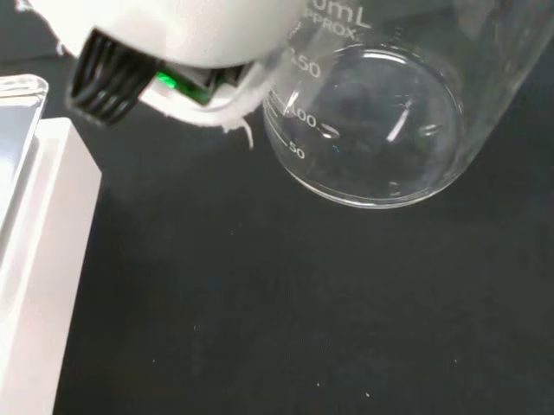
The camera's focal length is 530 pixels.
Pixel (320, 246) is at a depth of twelve inches.
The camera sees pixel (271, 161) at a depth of thirteen inches.
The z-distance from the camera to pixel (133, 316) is eleven inches.
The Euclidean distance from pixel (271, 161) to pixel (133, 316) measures five inches.
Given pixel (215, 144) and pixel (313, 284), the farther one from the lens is pixel (215, 144).
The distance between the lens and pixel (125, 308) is eleven inches.
